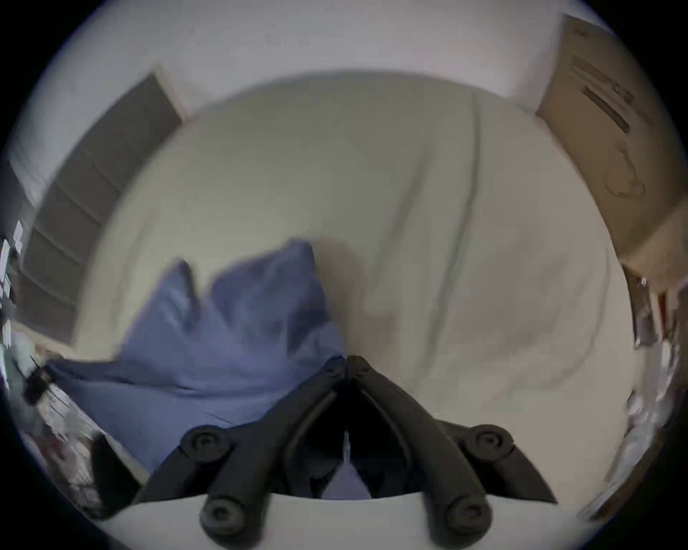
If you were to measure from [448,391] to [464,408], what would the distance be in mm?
25

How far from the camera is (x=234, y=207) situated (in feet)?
0.839

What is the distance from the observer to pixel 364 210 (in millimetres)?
220

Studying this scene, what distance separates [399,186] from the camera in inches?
8.97

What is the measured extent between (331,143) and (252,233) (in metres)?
0.189

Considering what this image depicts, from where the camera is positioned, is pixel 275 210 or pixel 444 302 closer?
pixel 444 302

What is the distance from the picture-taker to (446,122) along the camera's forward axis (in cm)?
28.6

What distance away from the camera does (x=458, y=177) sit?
0.740ft

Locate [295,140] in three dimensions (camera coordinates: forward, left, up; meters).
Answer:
(0.300, 0.085, 0.235)

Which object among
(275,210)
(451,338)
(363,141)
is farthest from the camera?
(363,141)

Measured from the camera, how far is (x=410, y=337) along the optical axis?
0.165 meters

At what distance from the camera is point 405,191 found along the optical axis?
0.733 ft

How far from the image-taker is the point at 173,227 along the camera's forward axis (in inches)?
10.78

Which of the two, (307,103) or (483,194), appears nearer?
(483,194)

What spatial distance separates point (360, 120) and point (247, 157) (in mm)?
218

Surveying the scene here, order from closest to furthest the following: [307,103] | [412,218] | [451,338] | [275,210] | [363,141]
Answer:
1. [451,338]
2. [412,218]
3. [275,210]
4. [363,141]
5. [307,103]

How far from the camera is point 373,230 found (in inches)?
8.20

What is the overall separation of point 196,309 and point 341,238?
189mm

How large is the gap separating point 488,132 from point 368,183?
31.2 cm

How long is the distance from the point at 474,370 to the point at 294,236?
225 millimetres

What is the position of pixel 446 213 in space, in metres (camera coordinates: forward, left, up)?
(0.205, -0.116, 0.070)

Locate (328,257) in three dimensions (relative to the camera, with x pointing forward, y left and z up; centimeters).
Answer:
(20.4, 1.5, 1.8)

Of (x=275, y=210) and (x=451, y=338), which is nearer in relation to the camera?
(x=451, y=338)
